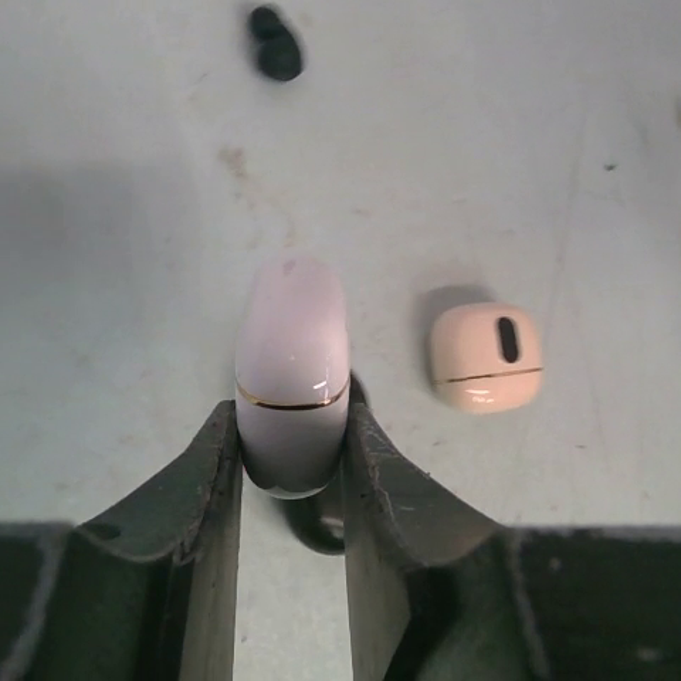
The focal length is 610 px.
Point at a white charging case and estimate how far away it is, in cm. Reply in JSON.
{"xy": [292, 341], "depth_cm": 11.3}
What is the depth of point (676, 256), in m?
0.371
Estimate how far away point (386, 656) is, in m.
0.068
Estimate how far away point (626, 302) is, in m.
0.335
